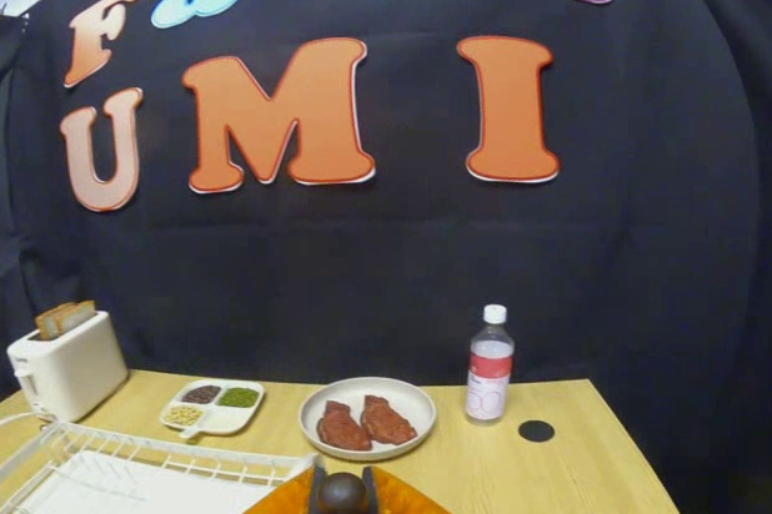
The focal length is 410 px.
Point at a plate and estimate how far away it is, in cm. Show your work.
Pixel: (409, 401)
Endpoints: (299, 419), (435, 419)
Size in pixels = 435 − 299 = 136 px
True size ≈ 19.6 cm
Distance from the camera = focal length × true size ÷ size in pixels = 410 × 19.6 ÷ 136 = 59.1 cm
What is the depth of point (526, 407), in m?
0.556
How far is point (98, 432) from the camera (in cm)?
42.4
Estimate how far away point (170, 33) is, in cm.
59.1
